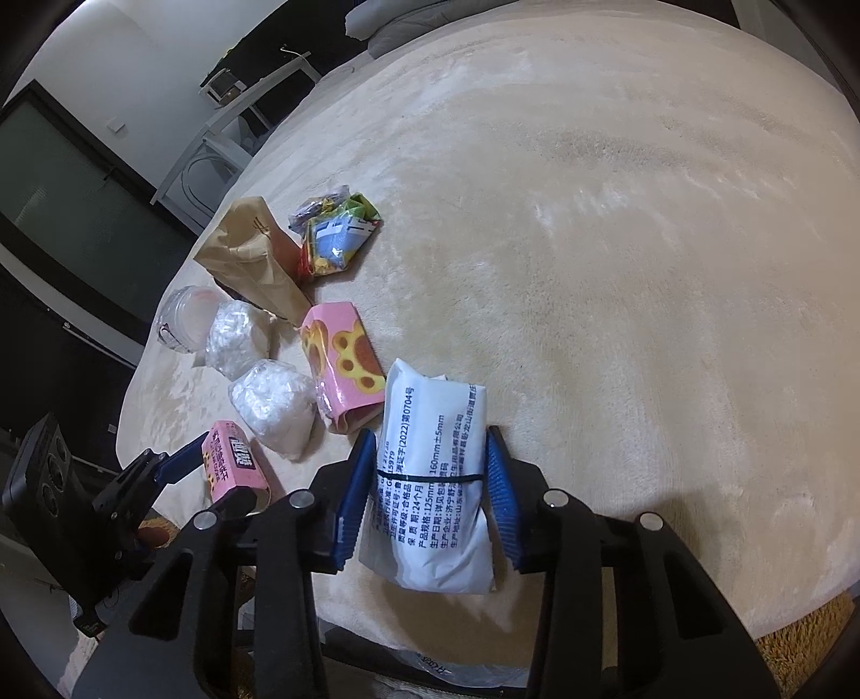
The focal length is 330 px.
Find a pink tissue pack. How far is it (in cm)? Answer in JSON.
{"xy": [344, 365], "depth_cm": 15.4}
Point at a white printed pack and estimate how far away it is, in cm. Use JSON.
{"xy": [425, 537], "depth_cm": 9.0}
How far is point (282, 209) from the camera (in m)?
0.32
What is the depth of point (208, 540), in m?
0.06
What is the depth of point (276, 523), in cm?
6.7
